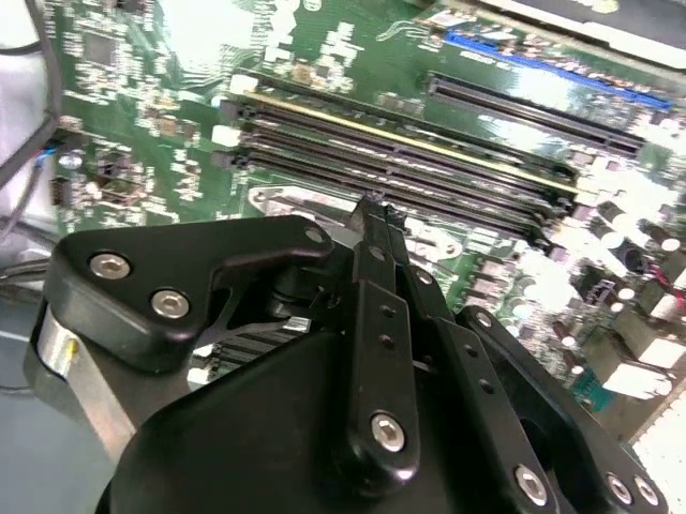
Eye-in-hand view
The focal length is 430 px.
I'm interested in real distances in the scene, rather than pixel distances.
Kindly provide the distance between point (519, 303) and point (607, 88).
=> Around 10.2cm, point to point.
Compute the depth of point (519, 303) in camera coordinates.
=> I'd estimate 21.0cm.
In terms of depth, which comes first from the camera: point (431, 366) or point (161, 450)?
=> The closer one is point (161, 450).
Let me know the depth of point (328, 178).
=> About 18.8cm.
